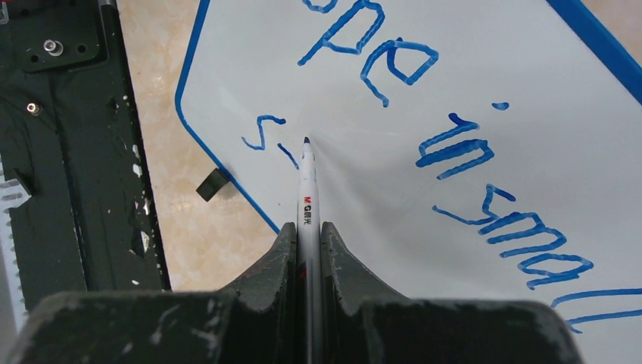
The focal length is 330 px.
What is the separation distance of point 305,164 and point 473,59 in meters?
0.085

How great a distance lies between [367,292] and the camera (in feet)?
0.242

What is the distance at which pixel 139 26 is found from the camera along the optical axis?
28.3 cm

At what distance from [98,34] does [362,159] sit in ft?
0.855

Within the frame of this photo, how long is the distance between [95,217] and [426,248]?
27.0cm

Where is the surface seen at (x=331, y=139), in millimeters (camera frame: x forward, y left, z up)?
(177, -5, 24)

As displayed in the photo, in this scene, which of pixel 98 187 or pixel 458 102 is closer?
pixel 458 102

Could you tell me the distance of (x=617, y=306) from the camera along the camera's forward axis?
5.28 inches

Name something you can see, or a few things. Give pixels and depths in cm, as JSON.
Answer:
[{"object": "white marker", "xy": [306, 193], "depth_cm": 15.0}, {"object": "whiteboard", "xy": [454, 68], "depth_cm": 12.6}]

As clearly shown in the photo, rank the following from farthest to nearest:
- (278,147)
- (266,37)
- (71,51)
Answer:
(71,51)
(278,147)
(266,37)

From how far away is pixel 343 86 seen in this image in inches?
6.16

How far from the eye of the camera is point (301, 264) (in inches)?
3.99

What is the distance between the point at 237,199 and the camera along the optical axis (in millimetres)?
279

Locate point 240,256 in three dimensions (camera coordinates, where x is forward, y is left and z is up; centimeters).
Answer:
(27.8, 6.9, -6.1)

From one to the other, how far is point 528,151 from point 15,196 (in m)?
0.371

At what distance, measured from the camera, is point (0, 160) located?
275 mm

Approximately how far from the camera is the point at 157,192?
28.0 cm

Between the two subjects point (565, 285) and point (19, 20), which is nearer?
point (565, 285)
